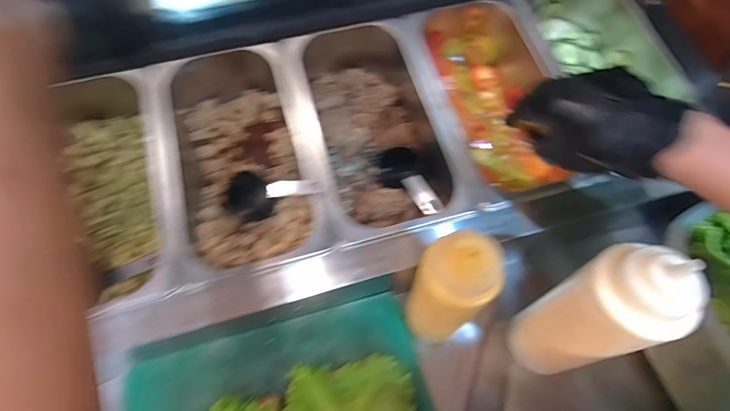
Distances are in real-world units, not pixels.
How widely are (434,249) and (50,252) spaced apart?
27.0 cm

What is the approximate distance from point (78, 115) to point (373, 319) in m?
0.49

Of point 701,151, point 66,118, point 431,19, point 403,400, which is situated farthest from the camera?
point 431,19

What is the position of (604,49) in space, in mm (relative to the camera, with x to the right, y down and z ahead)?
(376, -245, 621)

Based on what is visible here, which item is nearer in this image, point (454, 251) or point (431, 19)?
point (454, 251)

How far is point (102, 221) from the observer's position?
513 millimetres

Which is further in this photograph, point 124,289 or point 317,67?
point 317,67

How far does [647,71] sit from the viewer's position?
1.896 ft

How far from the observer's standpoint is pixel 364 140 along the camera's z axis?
0.57 m

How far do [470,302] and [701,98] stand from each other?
0.49 meters

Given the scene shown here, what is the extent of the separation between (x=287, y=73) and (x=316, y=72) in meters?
0.10

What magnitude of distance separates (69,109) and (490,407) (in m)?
0.66

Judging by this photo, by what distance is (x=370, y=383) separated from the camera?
0.42 metres

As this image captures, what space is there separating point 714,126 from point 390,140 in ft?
1.19

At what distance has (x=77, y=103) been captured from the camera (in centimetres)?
54.2

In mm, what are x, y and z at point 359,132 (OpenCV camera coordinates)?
(-8, -106, 575)

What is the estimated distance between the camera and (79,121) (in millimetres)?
550

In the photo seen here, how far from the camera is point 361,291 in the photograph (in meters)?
0.50

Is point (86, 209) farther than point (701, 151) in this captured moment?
Yes

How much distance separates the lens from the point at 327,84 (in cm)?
60.5

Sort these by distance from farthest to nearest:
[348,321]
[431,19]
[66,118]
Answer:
[431,19] > [66,118] > [348,321]

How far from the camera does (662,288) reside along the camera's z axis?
0.28m

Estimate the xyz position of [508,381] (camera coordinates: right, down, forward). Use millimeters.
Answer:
(168, 207, 464)
